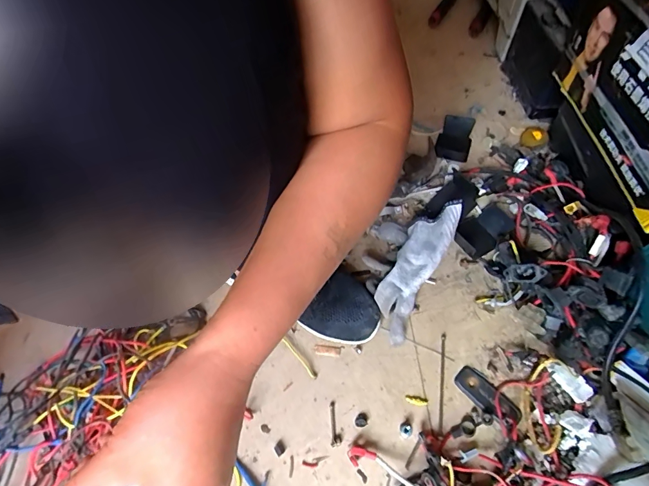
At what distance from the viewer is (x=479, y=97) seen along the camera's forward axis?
72.8 cm

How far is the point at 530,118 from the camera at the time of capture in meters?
0.69

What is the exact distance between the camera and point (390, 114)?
26.7 cm

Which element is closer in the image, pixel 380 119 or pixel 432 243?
pixel 380 119

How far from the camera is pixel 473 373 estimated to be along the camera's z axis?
1.530 feet

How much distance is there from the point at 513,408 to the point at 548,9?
0.63 m

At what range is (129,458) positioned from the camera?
0.19 meters

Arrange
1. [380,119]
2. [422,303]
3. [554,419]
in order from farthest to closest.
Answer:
[422,303], [554,419], [380,119]

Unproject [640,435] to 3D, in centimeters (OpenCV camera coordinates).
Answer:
(30.5, 18.6, 35.7)

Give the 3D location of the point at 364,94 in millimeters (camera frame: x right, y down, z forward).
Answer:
(27, -99, 249)

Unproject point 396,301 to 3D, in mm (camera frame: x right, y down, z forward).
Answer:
(94, 76, 489)

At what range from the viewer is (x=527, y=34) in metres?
0.67

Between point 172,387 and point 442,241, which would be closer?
point 172,387

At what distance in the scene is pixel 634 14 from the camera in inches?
16.00

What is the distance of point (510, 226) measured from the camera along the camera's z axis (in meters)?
0.56

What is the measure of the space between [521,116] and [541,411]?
0.51 m

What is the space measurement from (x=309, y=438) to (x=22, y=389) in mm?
373

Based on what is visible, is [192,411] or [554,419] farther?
[554,419]

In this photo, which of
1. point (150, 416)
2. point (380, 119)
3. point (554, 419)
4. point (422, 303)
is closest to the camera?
point (150, 416)

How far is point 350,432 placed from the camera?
0.44 meters

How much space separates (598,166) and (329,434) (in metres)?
0.50

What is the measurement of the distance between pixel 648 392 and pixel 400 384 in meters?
0.27

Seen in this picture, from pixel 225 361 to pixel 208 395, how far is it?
1.9cm
